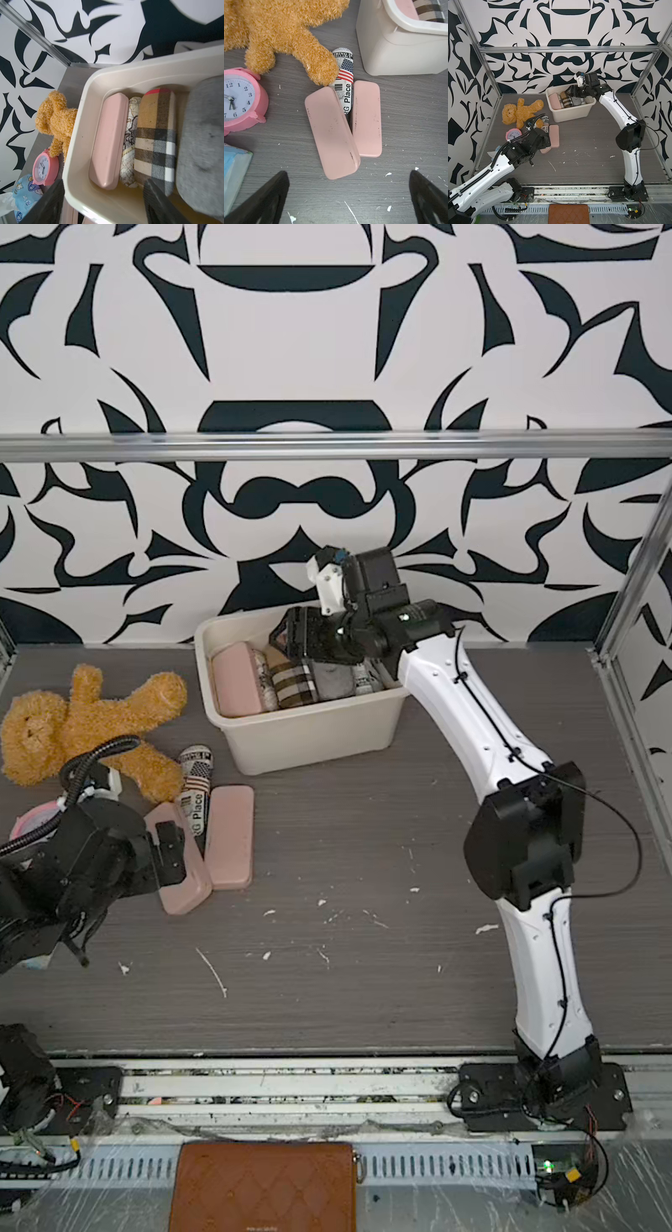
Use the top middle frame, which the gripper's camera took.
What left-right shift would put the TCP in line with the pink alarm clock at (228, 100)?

left: 20.6 centimetres

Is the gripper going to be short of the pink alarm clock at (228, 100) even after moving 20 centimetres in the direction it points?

no

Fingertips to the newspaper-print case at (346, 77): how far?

approximately 22.5 centimetres

